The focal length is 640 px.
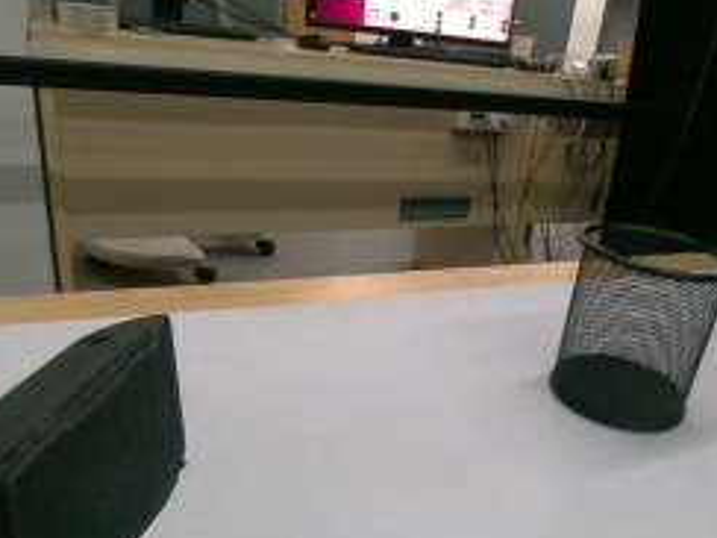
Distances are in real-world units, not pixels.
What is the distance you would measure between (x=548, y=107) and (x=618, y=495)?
3.856 feet

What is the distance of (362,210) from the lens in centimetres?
164.1

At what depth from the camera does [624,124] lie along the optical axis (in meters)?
1.507

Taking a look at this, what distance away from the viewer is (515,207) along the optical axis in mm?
1777

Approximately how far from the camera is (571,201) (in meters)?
1.838

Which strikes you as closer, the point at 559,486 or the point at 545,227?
the point at 559,486

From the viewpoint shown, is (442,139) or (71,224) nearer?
(71,224)

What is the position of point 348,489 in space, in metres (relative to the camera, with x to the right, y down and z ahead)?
(-0.004, 0.101, 0.289)

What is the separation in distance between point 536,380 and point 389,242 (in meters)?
2.156

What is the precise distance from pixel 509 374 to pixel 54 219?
122.9 cm

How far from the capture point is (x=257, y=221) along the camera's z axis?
156.3cm

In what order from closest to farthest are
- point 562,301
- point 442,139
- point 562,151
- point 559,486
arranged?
point 559,486 → point 562,301 → point 442,139 → point 562,151

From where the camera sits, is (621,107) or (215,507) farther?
(621,107)

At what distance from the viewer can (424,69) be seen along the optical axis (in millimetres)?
1573

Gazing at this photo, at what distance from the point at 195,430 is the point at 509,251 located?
63.09 inches

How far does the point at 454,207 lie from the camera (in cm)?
171.9

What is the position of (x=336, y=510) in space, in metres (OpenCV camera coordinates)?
(-0.009, 0.106, 0.276)

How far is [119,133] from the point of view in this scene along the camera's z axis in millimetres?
1372

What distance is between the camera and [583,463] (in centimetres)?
31.8

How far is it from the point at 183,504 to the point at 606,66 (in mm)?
1882

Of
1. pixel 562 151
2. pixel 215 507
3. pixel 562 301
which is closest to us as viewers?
pixel 215 507

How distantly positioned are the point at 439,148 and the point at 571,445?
4.488 ft

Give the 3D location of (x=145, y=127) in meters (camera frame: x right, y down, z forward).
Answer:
(-0.441, -0.293, 1.384)
